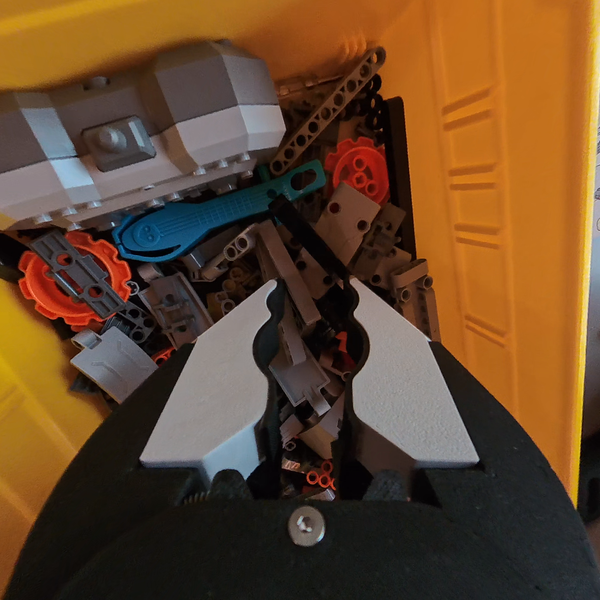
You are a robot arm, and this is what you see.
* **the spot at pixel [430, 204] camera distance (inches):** 5.8
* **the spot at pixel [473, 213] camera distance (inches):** 4.9
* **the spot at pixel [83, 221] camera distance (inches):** 4.7
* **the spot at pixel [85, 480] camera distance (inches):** 2.4
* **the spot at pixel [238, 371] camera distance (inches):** 3.3
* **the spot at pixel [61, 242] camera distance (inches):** 5.0
